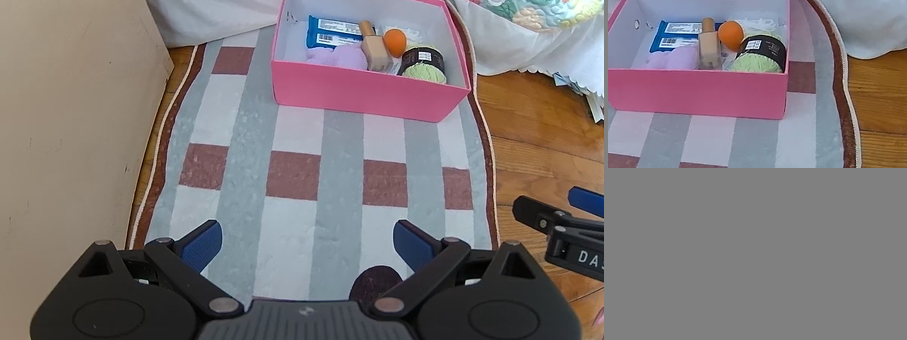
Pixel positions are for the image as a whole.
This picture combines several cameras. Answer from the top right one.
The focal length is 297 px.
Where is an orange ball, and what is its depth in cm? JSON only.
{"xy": [730, 32], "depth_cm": 44.5}
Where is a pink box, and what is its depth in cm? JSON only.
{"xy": [697, 93], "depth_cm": 39.3}
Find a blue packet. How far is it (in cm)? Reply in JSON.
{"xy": [673, 36], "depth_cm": 51.1}
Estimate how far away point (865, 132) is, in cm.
41.5
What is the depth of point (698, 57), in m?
0.464
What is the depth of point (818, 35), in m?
0.476
